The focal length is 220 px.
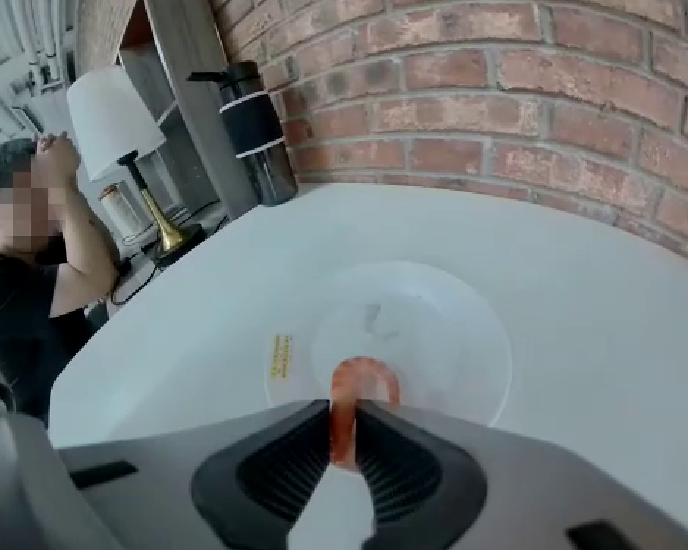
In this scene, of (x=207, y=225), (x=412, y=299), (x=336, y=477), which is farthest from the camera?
(x=207, y=225)

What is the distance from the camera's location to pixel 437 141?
0.28 m

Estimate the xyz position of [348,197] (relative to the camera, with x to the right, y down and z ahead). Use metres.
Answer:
(0.007, -0.128, 0.357)

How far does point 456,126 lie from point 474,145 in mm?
34

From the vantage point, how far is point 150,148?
28.9cm

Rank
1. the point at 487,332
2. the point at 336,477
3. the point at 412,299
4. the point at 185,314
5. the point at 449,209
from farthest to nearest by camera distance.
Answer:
the point at 449,209
the point at 185,314
the point at 412,299
the point at 487,332
the point at 336,477

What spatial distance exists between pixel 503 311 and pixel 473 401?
76 millimetres

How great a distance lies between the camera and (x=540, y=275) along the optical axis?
0.16 metres

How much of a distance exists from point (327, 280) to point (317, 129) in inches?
13.11

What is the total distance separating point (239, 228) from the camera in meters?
0.36

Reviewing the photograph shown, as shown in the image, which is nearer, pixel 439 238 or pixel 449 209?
pixel 439 238

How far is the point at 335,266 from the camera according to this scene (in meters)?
0.22

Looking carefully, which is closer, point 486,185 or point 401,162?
point 486,185

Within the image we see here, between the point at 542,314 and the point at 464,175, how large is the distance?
9.31 inches

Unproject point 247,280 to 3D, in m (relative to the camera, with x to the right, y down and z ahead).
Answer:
(-0.106, 0.005, 0.231)

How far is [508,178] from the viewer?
254mm

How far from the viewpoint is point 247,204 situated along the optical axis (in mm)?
477

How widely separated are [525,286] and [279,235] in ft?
0.93

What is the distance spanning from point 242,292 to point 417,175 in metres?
0.30

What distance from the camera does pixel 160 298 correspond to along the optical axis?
0.25 metres

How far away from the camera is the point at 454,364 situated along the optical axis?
0.12m

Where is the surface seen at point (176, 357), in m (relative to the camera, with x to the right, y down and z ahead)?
(-0.152, 0.072, 0.164)

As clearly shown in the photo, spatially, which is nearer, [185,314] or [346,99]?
[185,314]
